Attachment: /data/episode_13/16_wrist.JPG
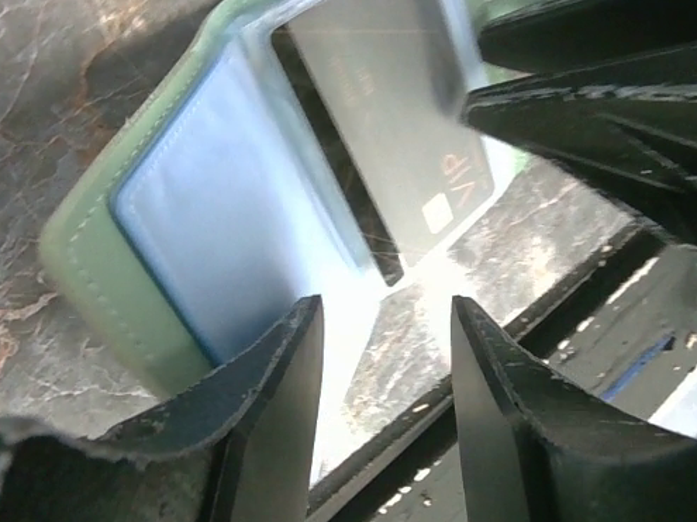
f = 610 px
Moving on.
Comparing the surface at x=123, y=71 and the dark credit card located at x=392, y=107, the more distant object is the dark credit card located at x=392, y=107.
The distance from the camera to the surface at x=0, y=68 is 12.6 cm.
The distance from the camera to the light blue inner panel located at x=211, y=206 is 13.7 cm.
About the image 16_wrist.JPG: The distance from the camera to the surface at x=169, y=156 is 12.8 cm.
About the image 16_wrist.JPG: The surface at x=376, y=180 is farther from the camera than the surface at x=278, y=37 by 2.9 cm.
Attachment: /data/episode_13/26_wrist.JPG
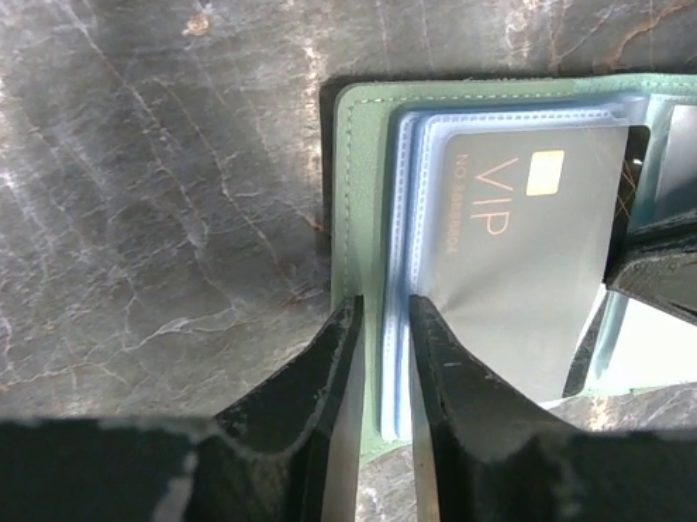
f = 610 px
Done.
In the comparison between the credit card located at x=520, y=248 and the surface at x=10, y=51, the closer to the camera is the surface at x=10, y=51.
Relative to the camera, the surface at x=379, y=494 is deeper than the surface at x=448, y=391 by 9.9 cm.
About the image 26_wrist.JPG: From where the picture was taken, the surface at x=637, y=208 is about 15.7 cm away.
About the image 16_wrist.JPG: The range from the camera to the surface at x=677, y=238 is 16.6 cm.
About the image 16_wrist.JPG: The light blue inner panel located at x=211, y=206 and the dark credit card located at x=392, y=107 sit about 6.2 cm from each other.
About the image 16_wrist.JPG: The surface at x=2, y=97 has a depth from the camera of 12.7 cm.
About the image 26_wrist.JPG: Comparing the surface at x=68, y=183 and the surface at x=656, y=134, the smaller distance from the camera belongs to the surface at x=68, y=183.
